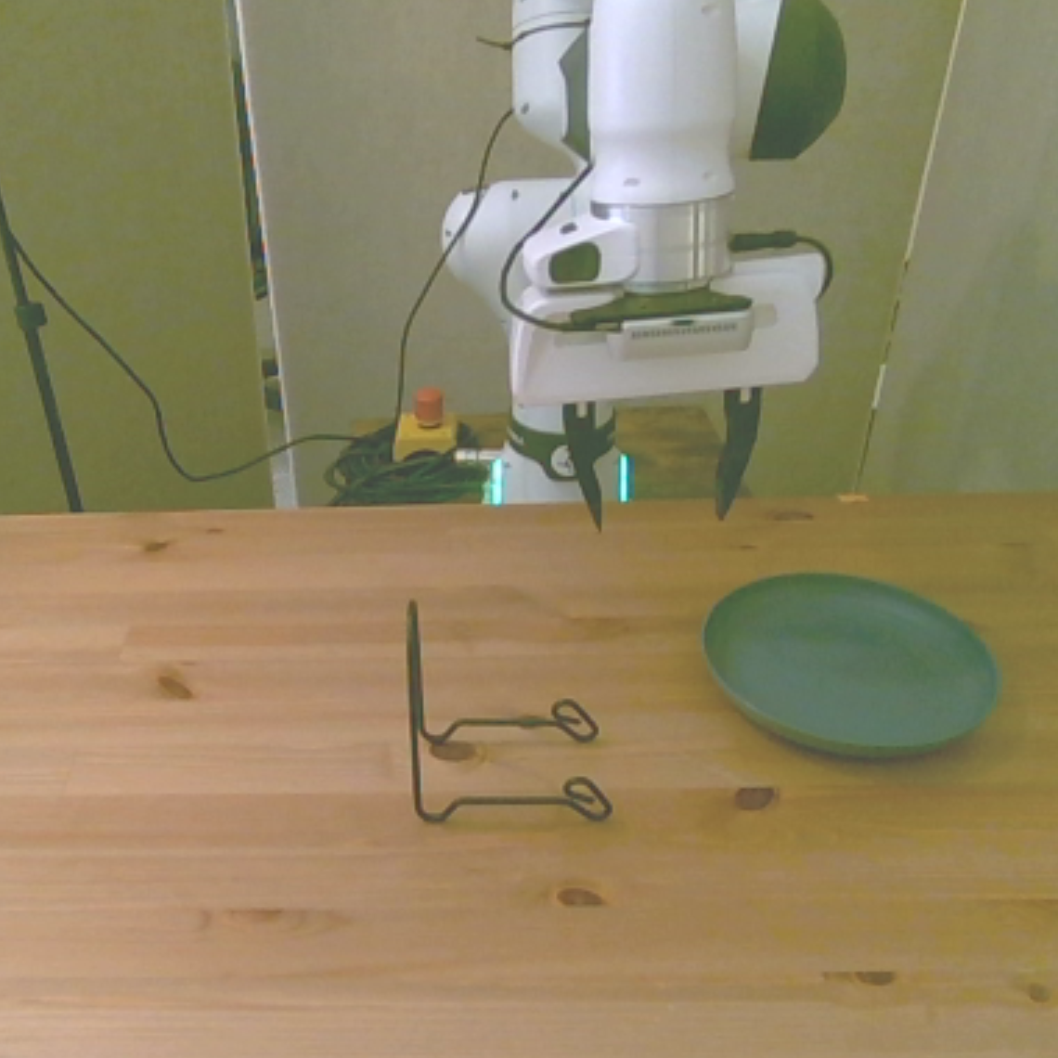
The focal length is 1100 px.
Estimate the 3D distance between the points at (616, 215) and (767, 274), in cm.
10.6
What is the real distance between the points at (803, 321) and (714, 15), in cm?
19.2
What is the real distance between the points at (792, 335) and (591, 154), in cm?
17.1
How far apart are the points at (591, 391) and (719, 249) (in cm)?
11.6
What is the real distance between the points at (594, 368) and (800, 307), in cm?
13.2
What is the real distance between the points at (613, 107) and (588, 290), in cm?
10.4
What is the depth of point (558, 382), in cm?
71.6
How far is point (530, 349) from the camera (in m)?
0.701
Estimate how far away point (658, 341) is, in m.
0.702
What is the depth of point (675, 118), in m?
0.616
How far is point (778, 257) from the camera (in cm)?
69.0
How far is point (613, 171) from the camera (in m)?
0.649
